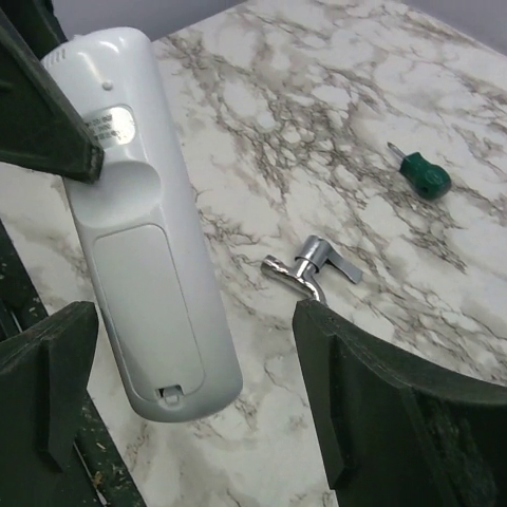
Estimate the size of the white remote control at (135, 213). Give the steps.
True size: about 13.6 cm
Endpoints: (87, 35), (191, 418)
Size in the image = sqrt((191 - 87)^2 + (418 - 35)^2) = 397 px
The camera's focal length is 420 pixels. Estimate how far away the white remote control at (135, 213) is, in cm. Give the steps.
Depth = focal length * true size / size in the image = 420 * 13.6 / 397 = 14.4 cm
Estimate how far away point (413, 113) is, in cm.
54.2
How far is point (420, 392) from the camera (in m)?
0.066
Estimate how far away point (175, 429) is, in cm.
36.2
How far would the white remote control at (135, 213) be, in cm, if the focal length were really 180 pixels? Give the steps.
Depth = focal length * true size / size in the image = 180 * 13.6 / 397 = 6.2 cm
